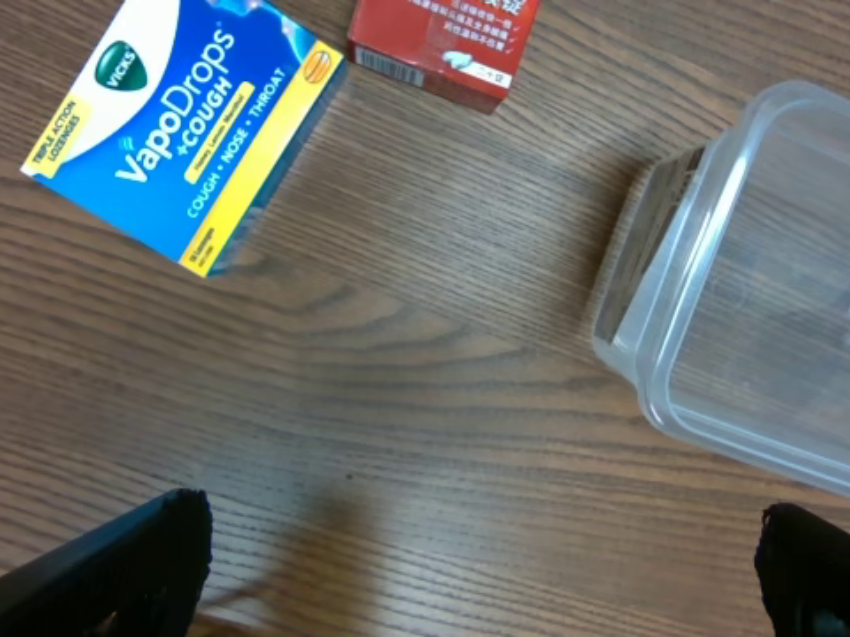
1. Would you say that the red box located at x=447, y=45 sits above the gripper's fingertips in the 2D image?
yes
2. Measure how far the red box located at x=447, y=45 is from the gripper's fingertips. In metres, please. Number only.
0.212
